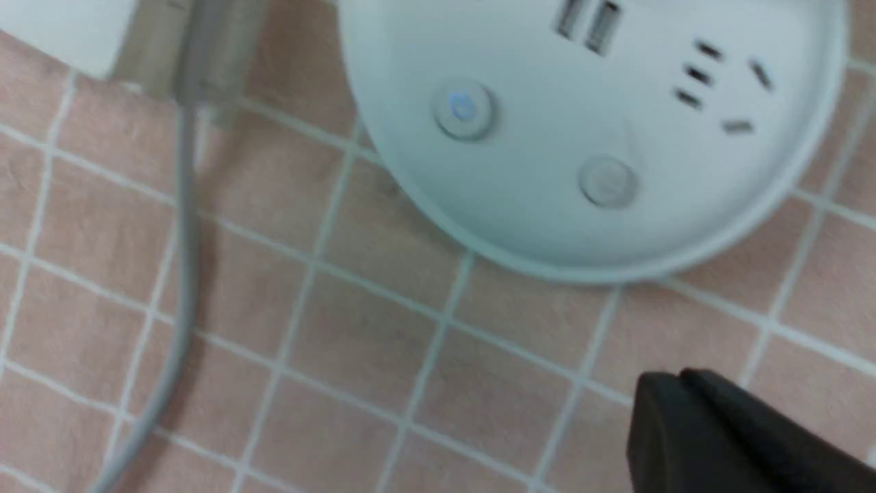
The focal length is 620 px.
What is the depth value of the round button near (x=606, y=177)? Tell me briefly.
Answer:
That's 16.5 cm.
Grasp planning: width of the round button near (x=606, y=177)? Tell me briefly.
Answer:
Around 1.6 cm, I'd say.
